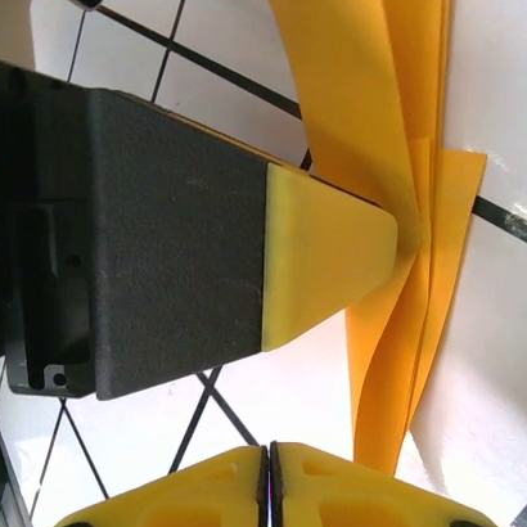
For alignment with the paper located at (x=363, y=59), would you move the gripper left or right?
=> The paper located at (x=363, y=59)? right.
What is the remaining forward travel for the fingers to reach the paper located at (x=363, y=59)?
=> About 75 millimeters, forward only.
